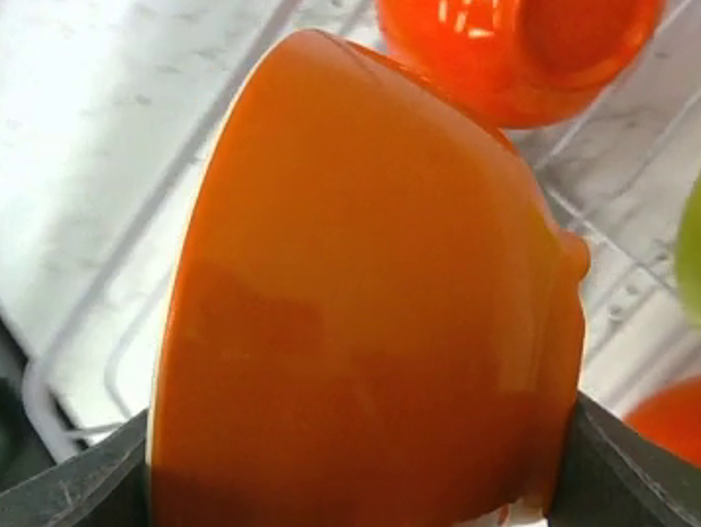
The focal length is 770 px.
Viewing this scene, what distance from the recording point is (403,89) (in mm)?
125

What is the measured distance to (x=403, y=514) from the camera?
110mm

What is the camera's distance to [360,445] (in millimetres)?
105

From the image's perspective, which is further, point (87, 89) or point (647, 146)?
point (87, 89)

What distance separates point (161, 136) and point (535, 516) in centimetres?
40.0

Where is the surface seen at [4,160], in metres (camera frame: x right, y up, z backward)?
(-0.248, 0.074, -0.565)

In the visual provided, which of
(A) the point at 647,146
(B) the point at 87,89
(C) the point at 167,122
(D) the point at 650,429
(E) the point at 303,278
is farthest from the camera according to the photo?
(B) the point at 87,89

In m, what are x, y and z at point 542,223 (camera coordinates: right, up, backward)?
(0.032, 0.007, -0.128)

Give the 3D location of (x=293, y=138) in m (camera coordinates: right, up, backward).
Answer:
(-0.008, 0.017, -0.109)

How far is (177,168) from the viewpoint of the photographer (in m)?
0.472

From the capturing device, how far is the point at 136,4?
1.660 ft

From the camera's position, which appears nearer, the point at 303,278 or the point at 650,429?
the point at 303,278

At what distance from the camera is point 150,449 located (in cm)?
10.3

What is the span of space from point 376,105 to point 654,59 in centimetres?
25.5

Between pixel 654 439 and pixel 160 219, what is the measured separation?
1.061 feet

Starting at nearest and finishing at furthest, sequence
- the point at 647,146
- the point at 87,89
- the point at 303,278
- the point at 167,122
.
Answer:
the point at 303,278 → the point at 647,146 → the point at 167,122 → the point at 87,89

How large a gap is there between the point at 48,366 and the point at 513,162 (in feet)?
1.497

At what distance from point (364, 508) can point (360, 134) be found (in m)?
0.054

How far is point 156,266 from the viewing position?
1.552 feet

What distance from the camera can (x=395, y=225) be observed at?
0.356ft

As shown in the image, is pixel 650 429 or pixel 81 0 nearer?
pixel 650 429

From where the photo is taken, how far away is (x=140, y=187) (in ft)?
1.599

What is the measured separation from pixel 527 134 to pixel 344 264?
0.271 m
